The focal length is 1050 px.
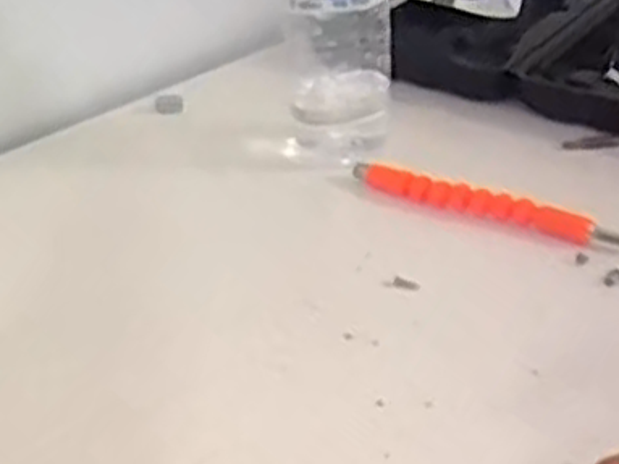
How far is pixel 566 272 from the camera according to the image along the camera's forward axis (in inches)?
21.49

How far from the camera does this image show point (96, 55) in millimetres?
682

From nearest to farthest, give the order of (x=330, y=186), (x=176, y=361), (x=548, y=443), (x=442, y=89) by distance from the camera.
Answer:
(x=548, y=443), (x=176, y=361), (x=330, y=186), (x=442, y=89)

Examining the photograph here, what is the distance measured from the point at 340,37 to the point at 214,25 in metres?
0.09

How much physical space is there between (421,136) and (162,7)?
0.18 metres

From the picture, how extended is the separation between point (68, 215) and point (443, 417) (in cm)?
26.6

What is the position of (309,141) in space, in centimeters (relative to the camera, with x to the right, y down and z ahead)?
(0.0, -5.7, 66.0)

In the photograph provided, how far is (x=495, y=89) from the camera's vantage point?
0.68m

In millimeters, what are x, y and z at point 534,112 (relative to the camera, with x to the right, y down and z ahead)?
(145, -77, 674)

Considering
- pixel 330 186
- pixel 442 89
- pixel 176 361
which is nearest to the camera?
pixel 176 361

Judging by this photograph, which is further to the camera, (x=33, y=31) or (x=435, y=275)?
(x=33, y=31)

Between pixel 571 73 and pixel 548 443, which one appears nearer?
pixel 548 443

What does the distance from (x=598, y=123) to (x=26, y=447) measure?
39.3cm

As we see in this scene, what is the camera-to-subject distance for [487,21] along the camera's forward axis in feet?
2.50

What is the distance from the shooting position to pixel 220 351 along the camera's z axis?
51.6cm

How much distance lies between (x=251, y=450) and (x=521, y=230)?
204mm

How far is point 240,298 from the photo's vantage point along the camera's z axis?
21.58 inches

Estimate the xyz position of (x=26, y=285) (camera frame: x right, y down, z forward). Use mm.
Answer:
(-151, 28, 565)

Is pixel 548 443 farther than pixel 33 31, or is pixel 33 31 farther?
pixel 33 31

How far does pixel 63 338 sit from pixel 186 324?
6.2 centimetres

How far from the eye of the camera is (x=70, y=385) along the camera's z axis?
0.50m

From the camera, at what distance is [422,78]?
0.71 metres

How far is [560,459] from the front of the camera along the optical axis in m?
0.44
